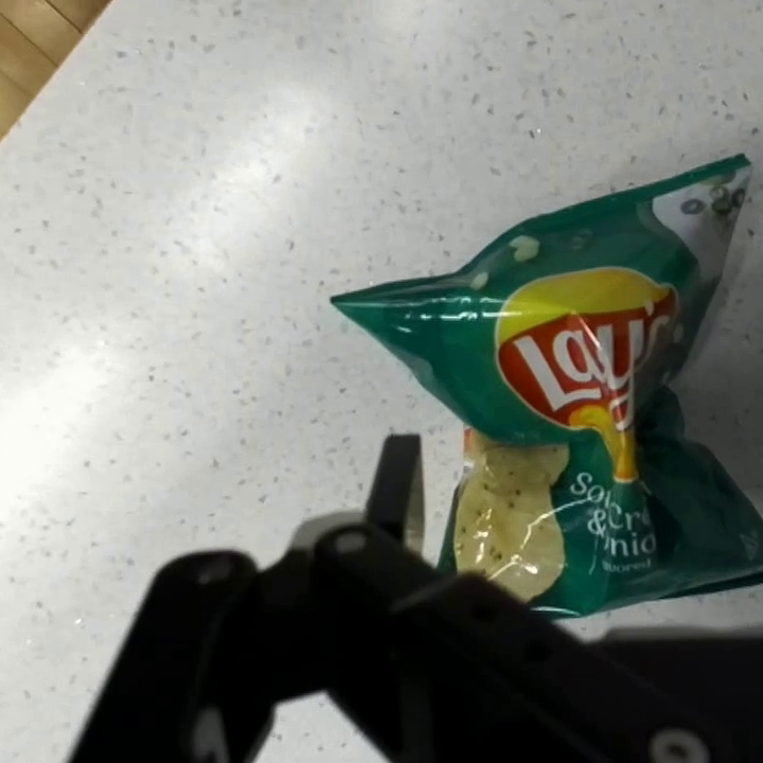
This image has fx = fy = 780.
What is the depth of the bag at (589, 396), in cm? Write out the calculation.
True size: about 11.3 cm
Edges: (536, 218), (651, 598)
Apparent size = sqrt((651 - 536)^2 + (598 - 218)^2) = 397 px
Distance from the camera = focal length * true size / apparent size = 780 * 11.3 / 397 = 22.2 cm
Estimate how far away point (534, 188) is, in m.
0.273
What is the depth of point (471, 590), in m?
0.097
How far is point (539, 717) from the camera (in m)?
0.075
